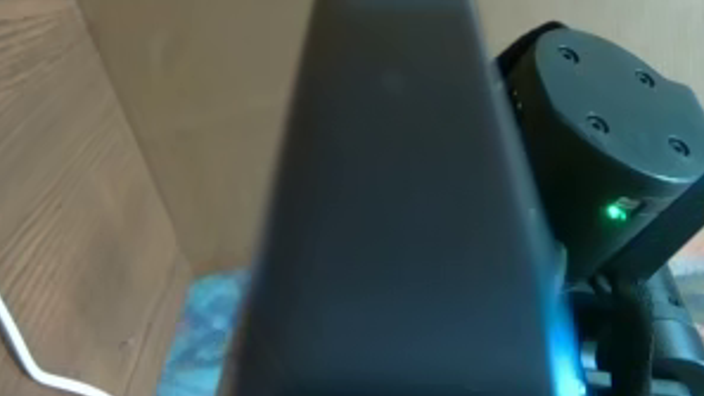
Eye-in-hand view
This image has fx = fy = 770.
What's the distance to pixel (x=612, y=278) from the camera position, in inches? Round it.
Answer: 10 inches.
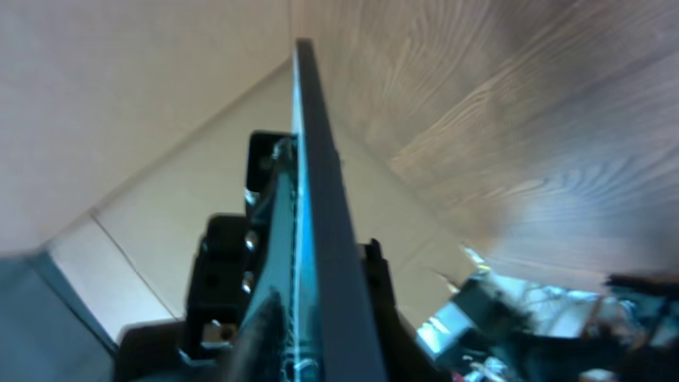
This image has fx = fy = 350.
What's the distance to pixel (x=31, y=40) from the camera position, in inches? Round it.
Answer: 15 inches.
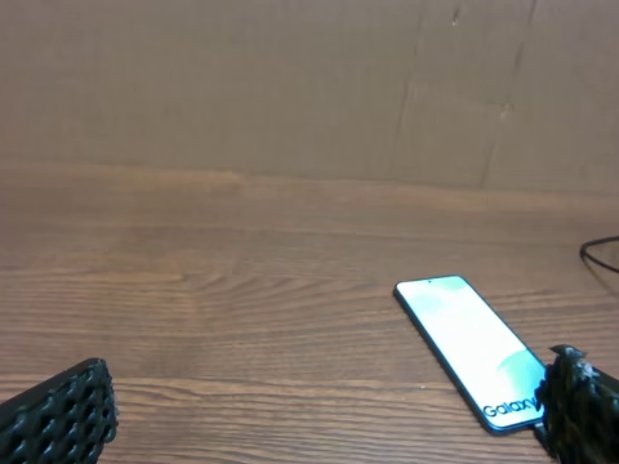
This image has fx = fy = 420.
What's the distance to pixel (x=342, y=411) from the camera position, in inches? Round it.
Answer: 11 inches.
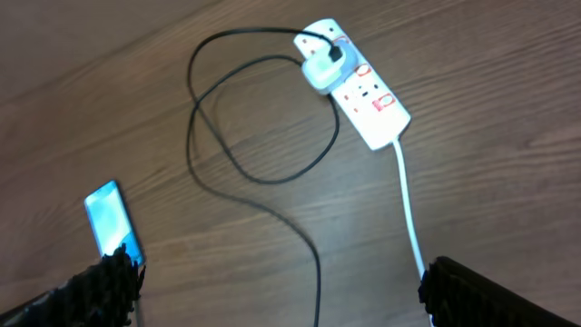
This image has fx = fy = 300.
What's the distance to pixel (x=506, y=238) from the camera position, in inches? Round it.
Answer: 14 inches.
